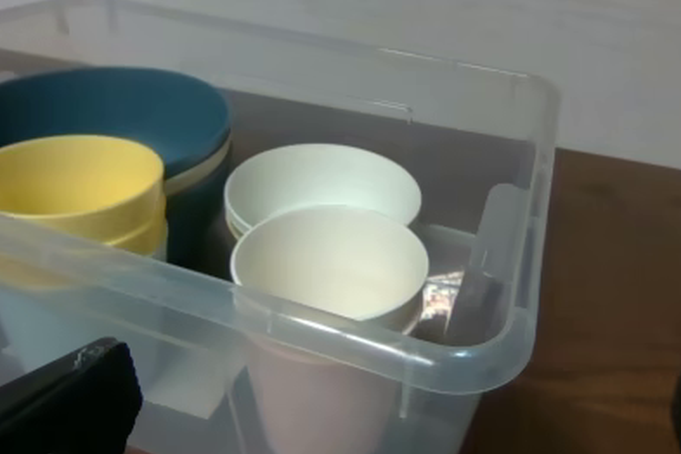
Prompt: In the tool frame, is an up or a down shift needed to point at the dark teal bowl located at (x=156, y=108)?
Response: down

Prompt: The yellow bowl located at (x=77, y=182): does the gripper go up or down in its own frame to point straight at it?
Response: down

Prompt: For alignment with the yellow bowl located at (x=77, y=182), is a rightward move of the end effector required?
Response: no

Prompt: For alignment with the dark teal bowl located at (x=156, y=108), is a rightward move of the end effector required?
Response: no

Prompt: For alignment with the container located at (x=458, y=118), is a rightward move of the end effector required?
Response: yes

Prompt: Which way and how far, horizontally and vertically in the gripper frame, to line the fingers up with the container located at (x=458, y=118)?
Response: right 0.041 m, down 0.049 m

